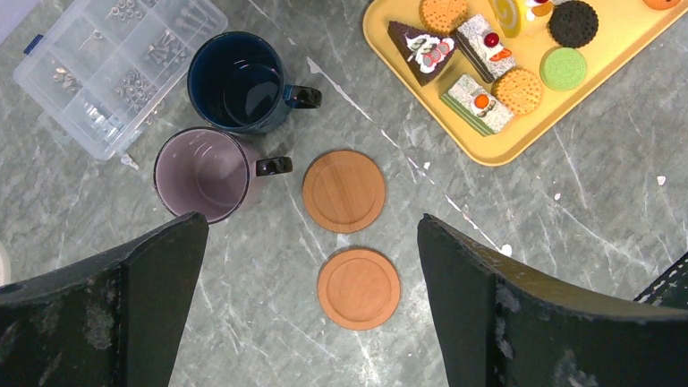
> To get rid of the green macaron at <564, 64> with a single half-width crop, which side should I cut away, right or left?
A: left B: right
B
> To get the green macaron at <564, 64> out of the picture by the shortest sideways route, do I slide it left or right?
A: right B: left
A
